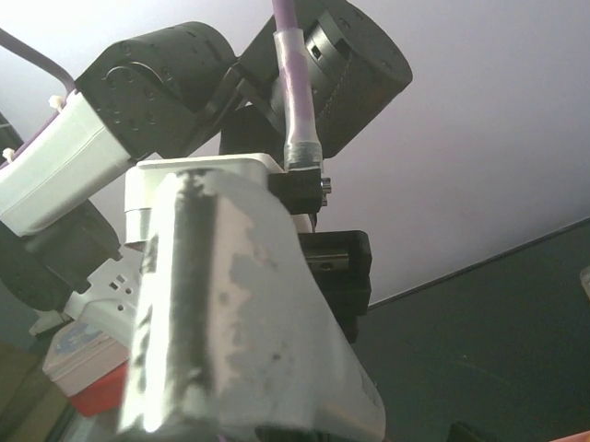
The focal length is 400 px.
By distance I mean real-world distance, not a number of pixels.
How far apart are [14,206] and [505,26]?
0.637 m

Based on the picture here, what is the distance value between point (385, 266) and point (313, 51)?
58.6 centimetres

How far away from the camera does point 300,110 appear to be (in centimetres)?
13.7

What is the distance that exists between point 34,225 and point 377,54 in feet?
0.999

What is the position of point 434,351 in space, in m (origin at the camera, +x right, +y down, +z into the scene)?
(0.190, 0.177, 0.538)

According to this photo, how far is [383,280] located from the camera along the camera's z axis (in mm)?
734

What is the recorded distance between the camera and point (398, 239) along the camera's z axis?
701mm

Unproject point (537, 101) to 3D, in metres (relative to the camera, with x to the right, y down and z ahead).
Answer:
(0.373, -0.183, 0.606)

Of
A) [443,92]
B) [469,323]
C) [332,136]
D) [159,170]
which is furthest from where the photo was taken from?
[443,92]

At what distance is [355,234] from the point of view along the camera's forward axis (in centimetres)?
17.4

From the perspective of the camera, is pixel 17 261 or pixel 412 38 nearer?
pixel 17 261

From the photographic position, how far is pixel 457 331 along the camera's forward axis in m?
0.550

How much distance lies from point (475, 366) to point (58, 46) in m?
0.713

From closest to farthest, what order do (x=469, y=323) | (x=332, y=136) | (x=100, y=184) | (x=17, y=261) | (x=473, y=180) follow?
(x=332, y=136) < (x=100, y=184) < (x=17, y=261) < (x=469, y=323) < (x=473, y=180)

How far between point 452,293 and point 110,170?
52.7cm

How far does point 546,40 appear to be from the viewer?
22.48 inches

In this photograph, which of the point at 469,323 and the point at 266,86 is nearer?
the point at 266,86

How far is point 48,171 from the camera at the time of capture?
288 mm

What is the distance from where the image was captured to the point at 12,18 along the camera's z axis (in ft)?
1.822

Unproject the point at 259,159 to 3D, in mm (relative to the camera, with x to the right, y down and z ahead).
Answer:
(-11, -19, 121)

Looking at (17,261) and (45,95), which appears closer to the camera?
(17,261)

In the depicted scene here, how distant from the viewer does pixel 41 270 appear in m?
0.350

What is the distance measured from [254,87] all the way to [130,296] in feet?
0.901
